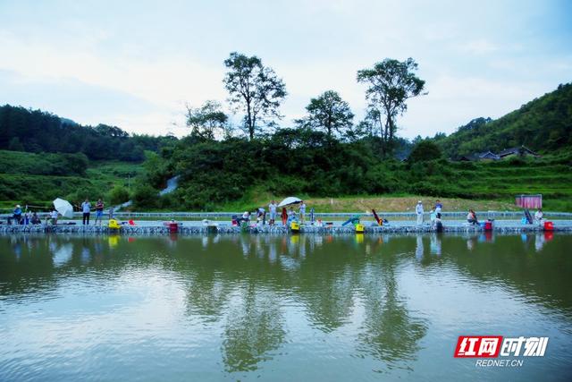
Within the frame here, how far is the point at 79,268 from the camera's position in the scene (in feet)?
41.2

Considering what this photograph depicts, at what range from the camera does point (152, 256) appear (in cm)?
1480

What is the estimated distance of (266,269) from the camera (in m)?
12.1

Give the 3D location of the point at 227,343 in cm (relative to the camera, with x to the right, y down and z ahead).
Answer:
(-96, 250, 679)

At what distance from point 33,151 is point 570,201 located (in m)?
74.6

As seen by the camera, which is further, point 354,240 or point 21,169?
point 21,169

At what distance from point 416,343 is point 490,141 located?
263 feet

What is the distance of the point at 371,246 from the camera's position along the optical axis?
16828 mm

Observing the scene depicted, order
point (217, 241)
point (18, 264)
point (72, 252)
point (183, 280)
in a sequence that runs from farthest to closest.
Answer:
point (217, 241), point (72, 252), point (18, 264), point (183, 280)

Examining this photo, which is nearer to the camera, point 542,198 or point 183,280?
point 183,280

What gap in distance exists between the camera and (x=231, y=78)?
3959cm

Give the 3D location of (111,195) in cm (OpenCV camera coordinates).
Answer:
(-1410, 36, 3328)

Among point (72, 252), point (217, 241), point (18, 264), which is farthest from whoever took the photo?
point (217, 241)

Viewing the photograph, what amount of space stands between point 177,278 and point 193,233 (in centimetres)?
1100

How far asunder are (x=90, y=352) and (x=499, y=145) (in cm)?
8066

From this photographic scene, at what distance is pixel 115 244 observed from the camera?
59.0 ft

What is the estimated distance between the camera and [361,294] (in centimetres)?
934

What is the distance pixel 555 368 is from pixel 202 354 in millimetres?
5148

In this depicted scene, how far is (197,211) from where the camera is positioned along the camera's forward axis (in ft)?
105

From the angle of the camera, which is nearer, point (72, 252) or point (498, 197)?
point (72, 252)

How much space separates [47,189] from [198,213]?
27818 millimetres

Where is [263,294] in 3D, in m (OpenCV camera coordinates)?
(-0.52, 2.37, 9.43)

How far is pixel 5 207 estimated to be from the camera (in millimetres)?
32906
